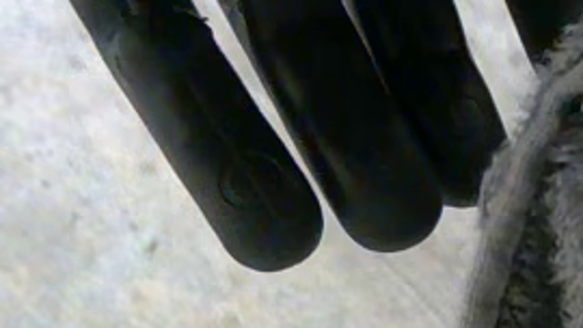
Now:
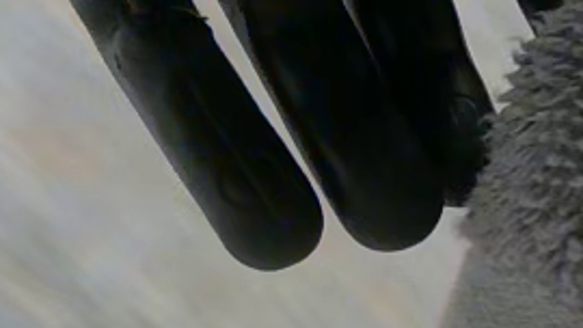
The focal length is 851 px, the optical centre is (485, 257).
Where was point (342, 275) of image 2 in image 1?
out of view
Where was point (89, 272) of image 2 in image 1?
out of view
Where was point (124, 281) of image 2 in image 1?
out of view
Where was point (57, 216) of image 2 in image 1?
out of view
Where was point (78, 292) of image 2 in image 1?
out of view
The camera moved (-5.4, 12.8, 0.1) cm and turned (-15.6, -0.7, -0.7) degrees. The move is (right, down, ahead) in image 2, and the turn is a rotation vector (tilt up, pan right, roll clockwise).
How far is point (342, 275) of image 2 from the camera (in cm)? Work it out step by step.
Same point in image 1: out of view, so can't triangulate
Estimated depth ≈ 70.3 cm
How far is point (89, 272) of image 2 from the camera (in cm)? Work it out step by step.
Same point in image 1: out of view, so can't triangulate
Estimated depth ≈ 65.0 cm
